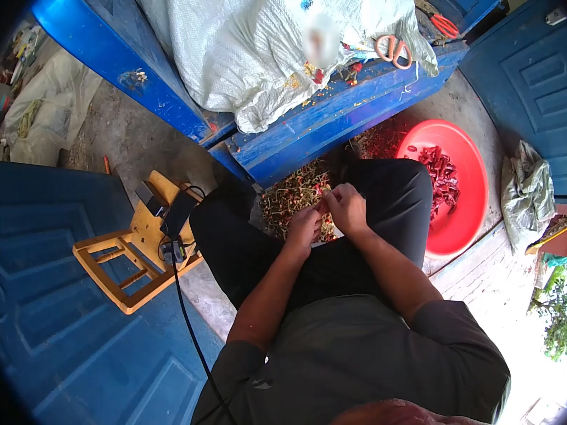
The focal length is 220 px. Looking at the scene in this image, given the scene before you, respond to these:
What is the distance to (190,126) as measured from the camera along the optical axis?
0.307 metres

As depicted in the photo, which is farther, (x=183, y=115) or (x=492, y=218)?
(x=492, y=218)

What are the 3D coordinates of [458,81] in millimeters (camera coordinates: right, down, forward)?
(1214, -928, 938)

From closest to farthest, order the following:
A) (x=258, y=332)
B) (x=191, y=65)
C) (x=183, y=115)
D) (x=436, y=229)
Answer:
1. (x=183, y=115)
2. (x=191, y=65)
3. (x=258, y=332)
4. (x=436, y=229)

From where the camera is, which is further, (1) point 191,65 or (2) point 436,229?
(2) point 436,229

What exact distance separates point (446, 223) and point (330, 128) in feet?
3.075

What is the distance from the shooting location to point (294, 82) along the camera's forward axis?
376 millimetres

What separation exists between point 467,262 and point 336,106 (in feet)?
4.241

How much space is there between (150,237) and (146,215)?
0.079 metres

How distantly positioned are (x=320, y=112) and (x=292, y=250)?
0.298 metres

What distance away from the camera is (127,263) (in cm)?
72.8

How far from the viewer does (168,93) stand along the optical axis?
0.678ft

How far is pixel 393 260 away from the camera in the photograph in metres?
0.395

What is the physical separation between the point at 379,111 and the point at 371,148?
15.15 inches

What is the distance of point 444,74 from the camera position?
20.05 inches

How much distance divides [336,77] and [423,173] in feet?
0.995

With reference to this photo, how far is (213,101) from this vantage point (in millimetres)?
334

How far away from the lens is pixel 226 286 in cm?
46.7

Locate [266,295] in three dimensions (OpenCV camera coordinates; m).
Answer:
(-0.035, 0.167, 0.415)

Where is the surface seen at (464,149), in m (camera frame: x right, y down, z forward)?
(0.934, -0.327, 0.803)

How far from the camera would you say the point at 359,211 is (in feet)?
1.507

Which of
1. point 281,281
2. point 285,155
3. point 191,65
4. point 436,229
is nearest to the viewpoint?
point 191,65

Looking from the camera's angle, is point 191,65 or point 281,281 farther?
point 281,281
